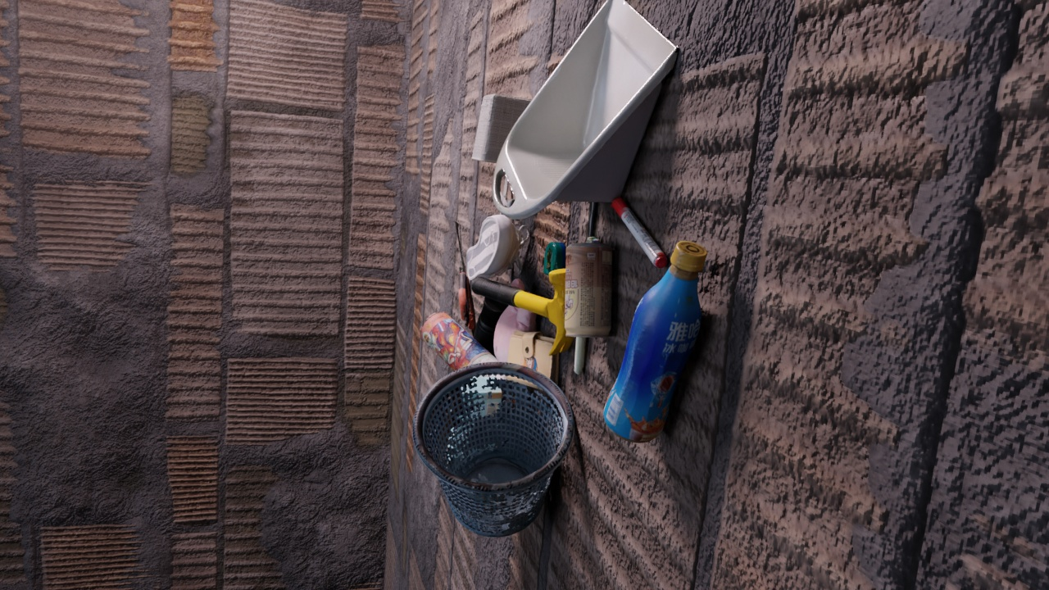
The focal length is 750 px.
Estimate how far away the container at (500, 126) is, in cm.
130.5
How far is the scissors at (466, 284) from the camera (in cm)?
140.2
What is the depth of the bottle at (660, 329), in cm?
74.4
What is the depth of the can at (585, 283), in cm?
93.9
